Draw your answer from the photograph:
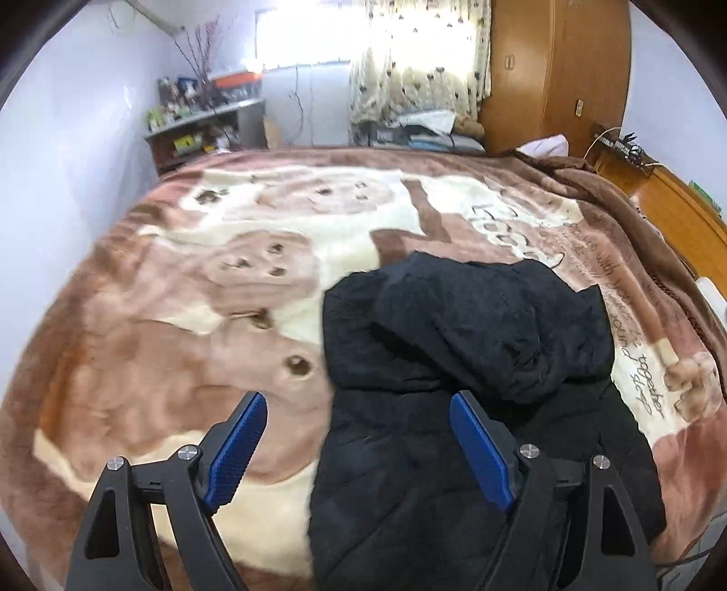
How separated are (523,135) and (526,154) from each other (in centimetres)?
24.6

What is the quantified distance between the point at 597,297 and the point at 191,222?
943mm

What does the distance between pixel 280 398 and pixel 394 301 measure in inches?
7.84

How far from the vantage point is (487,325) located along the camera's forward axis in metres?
0.316

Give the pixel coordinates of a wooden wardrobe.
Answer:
(554, 72)

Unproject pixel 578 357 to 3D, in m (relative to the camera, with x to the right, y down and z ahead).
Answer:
(0.330, 0.060, 0.324)

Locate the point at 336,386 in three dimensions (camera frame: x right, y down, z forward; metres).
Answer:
(-0.029, 0.084, 0.336)

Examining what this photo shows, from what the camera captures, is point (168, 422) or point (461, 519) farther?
point (168, 422)

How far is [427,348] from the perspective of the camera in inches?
12.74

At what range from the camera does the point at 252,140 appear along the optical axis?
54.68 inches

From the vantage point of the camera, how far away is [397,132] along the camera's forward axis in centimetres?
139.5

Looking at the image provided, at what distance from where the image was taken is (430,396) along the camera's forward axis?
325 millimetres

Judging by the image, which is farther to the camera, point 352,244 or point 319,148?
point 319,148

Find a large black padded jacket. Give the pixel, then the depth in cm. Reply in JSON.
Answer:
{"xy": [464, 363], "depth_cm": 30.5}

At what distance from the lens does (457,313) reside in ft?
1.094

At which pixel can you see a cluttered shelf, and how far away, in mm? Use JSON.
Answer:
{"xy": [203, 127], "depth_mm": 1264}

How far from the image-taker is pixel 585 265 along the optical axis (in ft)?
1.844

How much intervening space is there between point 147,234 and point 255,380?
0.555 meters

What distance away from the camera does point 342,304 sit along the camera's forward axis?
1.229 feet

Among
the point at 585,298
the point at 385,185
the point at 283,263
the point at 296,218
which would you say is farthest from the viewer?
the point at 385,185
